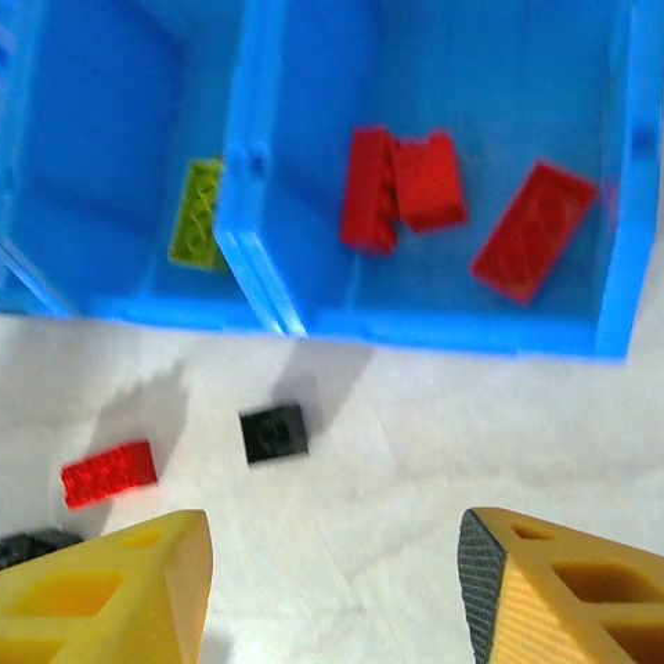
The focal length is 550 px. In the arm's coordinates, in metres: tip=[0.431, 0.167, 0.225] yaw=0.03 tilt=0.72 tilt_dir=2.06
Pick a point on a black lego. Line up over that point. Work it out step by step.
Black lego: pixel (274, 432)
Where the gripper would land: (479, 462)
Gap right in the image ≈ -0.111 m
Gap up in the image ≈ 0.017 m
Image right, in the arm's axes = (cos(yaw), sin(yaw)) = (cos(0.03), sin(0.03)) = (1.000, 0.030)
Image up, in the arm's axes = (-sin(yaw), cos(yaw)) = (-0.030, 1.000)
Move = gap right · image right + gap up · image up = -0.111 · (1.000, 0.030) + 0.017 · (-0.030, 1.000) = (-0.112, 0.014) m
Target = tip + move = (0.431, 0.167) + (-0.112, 0.014) = (0.319, 0.181) m
Length of the move = √((-0.112)² + 0.014²) = 0.113 m
Lined up to begin with (within 0.02 m)? 0.113 ≥ 0.02, so no
